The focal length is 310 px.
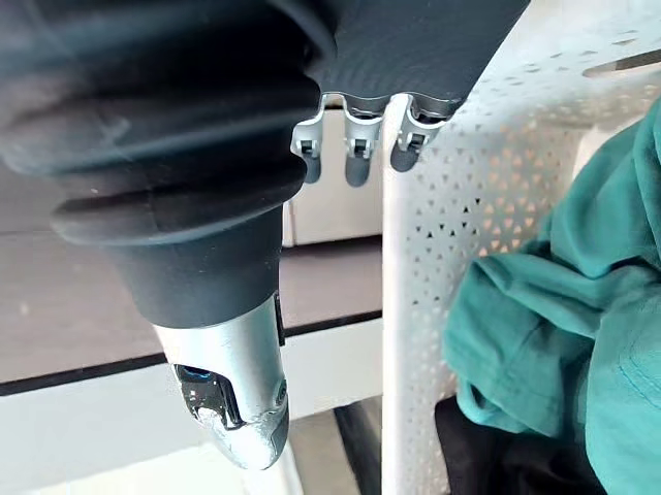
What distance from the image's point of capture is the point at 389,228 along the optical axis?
0.183 metres

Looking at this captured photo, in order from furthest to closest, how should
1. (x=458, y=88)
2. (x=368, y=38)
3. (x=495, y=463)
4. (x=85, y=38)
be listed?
1. (x=495, y=463)
2. (x=458, y=88)
3. (x=368, y=38)
4. (x=85, y=38)

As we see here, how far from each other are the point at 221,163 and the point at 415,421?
0.226 m

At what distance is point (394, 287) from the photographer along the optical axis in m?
0.192

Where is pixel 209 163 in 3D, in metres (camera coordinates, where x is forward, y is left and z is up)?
(0.044, 0.016, 0.013)

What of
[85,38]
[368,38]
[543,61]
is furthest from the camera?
[543,61]

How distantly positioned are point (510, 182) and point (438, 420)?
0.167 meters

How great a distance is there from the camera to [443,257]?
0.197 metres

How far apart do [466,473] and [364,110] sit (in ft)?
0.720

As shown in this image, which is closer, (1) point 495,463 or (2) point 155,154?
(2) point 155,154

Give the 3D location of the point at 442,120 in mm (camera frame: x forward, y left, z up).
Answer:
(126, -48, 56)

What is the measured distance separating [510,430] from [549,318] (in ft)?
0.225

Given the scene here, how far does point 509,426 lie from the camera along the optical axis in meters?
0.173

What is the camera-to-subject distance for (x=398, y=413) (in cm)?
21.1

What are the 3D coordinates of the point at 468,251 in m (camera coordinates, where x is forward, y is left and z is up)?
(0.201, -0.093, 0.005)

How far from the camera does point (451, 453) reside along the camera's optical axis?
8.17 inches

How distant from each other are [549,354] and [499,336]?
0.024 metres

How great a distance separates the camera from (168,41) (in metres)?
0.037

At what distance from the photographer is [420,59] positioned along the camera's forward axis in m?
0.077

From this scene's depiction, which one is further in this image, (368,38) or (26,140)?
(368,38)

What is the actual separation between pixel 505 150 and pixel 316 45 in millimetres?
185

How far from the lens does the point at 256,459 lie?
65 millimetres

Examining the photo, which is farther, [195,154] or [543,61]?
[543,61]
